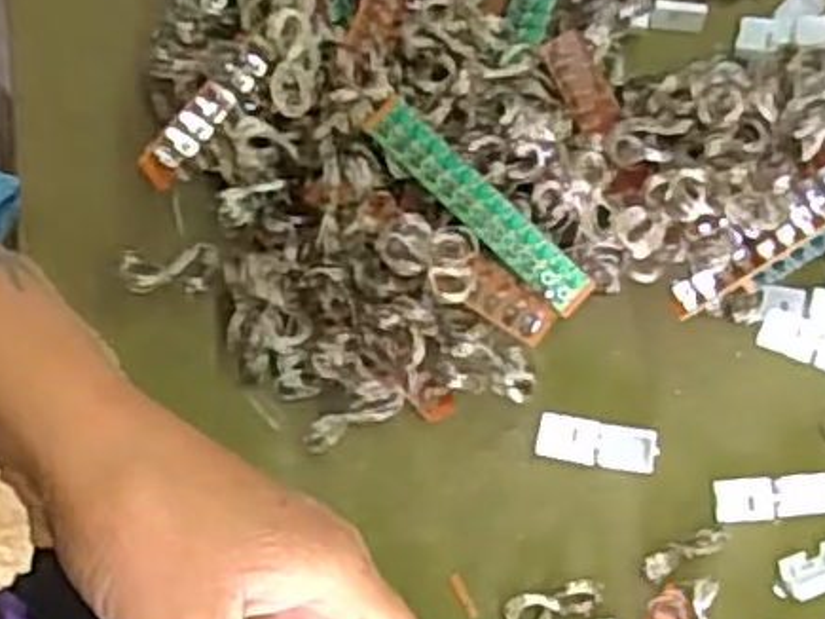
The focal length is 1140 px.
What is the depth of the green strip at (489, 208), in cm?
52.7
